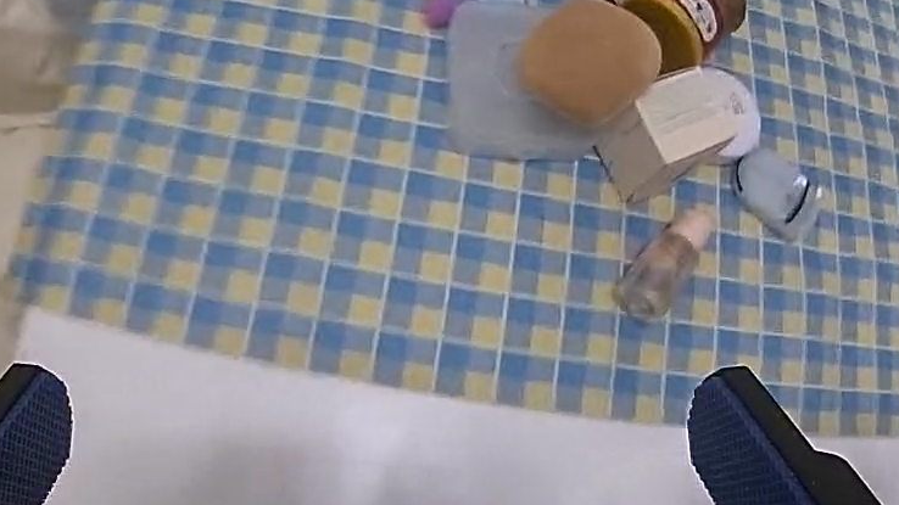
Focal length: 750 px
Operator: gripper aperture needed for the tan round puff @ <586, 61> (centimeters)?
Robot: 6.4 centimeters
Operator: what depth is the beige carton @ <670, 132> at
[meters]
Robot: 0.357 meters
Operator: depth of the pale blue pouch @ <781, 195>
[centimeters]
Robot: 40.6 centimeters
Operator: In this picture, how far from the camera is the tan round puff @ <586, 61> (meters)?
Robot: 0.360 meters
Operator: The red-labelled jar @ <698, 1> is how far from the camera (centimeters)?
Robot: 39.2 centimeters
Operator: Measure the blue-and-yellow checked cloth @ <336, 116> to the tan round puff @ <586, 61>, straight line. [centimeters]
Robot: 13.2 centimeters
